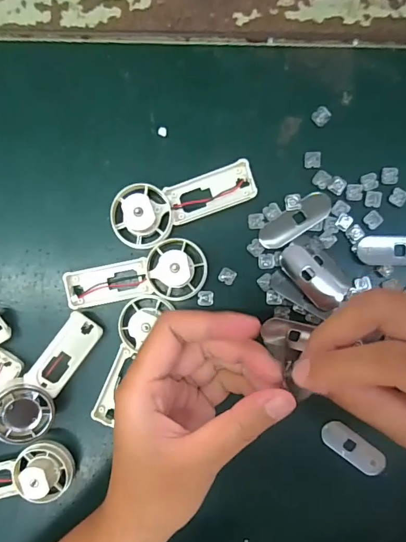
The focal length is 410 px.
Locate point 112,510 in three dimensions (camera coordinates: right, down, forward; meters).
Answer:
(-0.046, 0.123, 0.193)

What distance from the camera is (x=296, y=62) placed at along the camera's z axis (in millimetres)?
291

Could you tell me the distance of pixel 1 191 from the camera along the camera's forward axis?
0.285 meters

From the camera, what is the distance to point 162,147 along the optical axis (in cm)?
28.8

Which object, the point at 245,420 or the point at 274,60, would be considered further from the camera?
the point at 274,60

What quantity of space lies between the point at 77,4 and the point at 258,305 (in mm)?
225

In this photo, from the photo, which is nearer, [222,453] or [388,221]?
[222,453]

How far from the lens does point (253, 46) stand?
0.958 ft

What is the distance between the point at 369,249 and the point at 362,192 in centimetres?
3.7

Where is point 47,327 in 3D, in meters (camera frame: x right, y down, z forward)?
(-0.109, 0.041, 0.281)

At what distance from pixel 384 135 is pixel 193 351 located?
0.192 m

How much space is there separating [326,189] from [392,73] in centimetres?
8.1

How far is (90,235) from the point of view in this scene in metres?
0.285

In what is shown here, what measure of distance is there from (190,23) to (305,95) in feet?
0.284

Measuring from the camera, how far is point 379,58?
291mm

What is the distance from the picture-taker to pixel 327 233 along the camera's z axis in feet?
0.930

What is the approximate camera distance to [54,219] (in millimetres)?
285

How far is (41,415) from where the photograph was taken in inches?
10.10

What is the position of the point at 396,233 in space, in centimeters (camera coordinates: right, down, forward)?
(12.6, -2.1, 28.7)

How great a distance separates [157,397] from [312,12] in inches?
10.11
